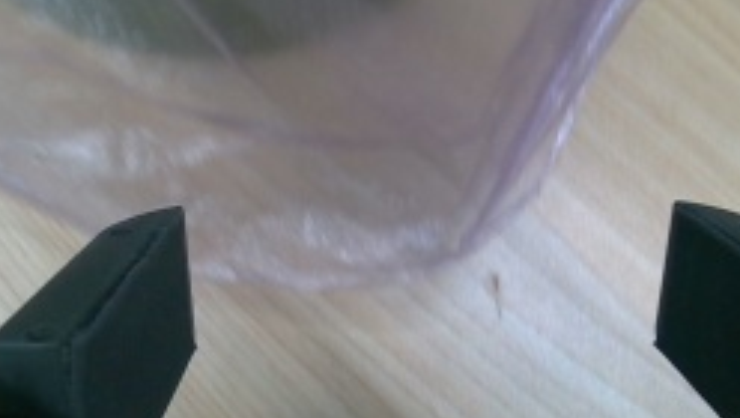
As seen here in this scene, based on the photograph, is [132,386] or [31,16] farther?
[31,16]

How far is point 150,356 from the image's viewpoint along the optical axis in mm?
80

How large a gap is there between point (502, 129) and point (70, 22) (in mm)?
120

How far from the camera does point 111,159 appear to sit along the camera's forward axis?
0.159 metres

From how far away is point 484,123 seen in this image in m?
0.181

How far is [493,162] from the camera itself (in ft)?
0.581

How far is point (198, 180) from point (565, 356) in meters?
0.101

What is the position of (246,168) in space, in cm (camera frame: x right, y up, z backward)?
(-3.1, 1.0, -16.4)

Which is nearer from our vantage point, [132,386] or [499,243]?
[132,386]

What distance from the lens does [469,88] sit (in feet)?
0.606

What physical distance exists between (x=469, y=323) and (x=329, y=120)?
64mm

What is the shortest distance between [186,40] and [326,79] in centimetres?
3.9

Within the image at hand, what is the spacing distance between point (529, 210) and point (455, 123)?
0.102 feet

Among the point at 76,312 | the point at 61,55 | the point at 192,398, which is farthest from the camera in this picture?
the point at 61,55

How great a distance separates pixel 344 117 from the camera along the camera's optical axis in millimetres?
174

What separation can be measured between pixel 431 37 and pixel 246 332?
99 mm

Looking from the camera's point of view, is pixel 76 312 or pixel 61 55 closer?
pixel 76 312

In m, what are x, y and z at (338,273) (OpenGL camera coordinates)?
(-0.008, -0.016, -0.159)

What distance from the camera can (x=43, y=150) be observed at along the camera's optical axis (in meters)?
0.157

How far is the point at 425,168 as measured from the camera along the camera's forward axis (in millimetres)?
173

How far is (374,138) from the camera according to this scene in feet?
0.569

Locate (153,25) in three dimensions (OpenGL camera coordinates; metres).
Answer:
(-0.058, 0.050, -0.173)

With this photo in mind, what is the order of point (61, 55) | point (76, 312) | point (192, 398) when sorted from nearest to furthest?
point (76, 312) < point (192, 398) < point (61, 55)
